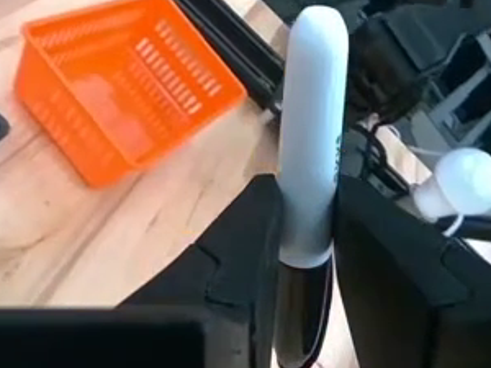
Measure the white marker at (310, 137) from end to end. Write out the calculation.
Actual span ≈ 4.7 cm
Opposite edges: (300, 267), (321, 7)
Span in the image = √((321 - 300)² + (267 - 7)²) = 261 px
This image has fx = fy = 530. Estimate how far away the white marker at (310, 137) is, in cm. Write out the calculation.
Depth = focal length × actual span / span in the image = 530 × 4.7 / 261 = 9.5 cm
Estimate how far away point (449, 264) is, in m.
0.07
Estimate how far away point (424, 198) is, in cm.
47.3
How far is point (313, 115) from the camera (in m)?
0.09
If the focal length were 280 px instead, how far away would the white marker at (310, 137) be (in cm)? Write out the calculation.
Depth = focal length × actual span / span in the image = 280 × 4.7 / 261 = 5.0 cm
